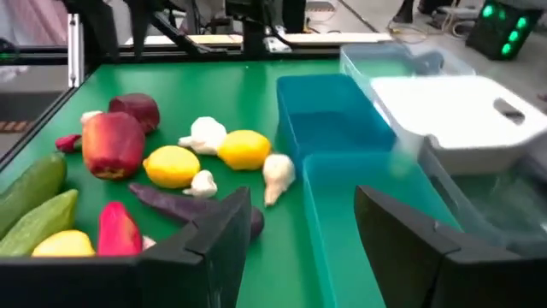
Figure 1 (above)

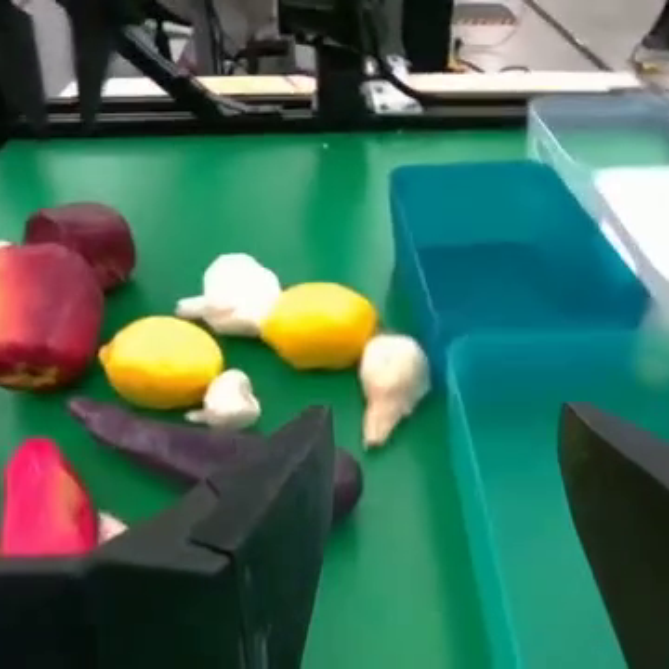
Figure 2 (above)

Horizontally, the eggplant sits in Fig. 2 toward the left.
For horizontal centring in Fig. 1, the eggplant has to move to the right.
